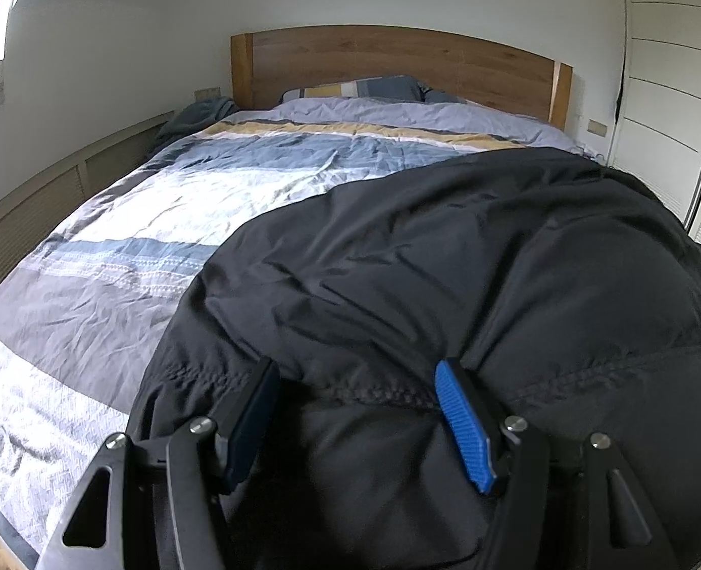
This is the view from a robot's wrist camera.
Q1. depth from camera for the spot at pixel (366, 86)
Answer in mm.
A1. About 1249 millimeters

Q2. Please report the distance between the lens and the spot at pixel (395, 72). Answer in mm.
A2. About 1258 millimeters

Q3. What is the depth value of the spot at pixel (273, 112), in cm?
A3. About 115.4 centimeters

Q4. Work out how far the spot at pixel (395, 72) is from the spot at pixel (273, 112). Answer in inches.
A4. About 25.1 inches

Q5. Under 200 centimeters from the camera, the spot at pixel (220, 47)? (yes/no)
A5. Yes

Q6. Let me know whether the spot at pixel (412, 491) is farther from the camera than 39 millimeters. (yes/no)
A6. Yes

